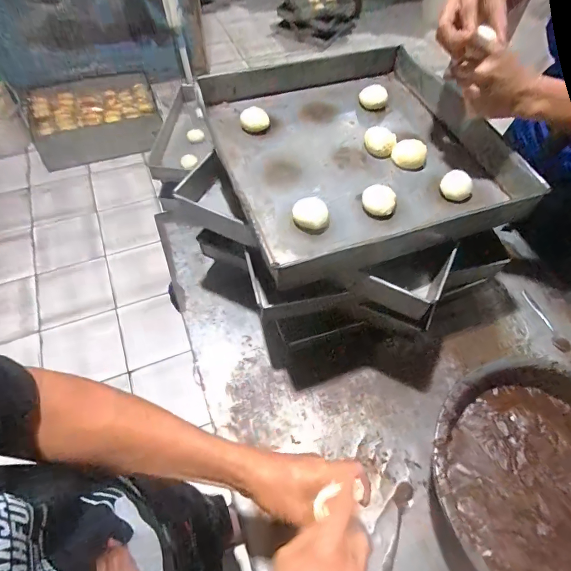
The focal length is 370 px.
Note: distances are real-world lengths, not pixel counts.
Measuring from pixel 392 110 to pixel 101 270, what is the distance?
1510mm

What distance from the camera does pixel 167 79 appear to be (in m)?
2.50

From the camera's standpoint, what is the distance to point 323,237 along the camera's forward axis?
0.60 metres

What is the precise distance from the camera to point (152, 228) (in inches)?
71.34

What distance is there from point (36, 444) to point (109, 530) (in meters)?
0.10

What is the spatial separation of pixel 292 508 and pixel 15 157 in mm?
2573

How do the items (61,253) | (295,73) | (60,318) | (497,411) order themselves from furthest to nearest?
(61,253) → (60,318) → (295,73) → (497,411)

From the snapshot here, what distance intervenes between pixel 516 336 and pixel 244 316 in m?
0.56

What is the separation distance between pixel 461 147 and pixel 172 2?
6.736ft

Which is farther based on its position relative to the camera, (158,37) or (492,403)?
(158,37)

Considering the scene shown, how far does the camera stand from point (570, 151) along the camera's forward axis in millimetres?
774

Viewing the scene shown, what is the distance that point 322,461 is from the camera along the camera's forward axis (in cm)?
42.5

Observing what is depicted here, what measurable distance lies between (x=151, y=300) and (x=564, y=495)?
4.922ft

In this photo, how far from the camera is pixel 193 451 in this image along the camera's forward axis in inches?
14.79

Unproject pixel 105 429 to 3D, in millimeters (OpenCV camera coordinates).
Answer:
(-172, 138, 356)

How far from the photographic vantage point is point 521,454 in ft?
1.85

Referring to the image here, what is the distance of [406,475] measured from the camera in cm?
61.9

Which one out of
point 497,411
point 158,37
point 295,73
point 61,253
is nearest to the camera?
point 497,411

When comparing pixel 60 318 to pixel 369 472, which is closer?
pixel 369 472

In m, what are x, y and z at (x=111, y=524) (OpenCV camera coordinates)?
(-0.140, 0.191, 0.299)

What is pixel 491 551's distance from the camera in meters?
0.50

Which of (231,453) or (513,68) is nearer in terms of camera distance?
(231,453)

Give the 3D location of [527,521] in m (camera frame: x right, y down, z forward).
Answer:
(0.333, 0.325, 0.514)
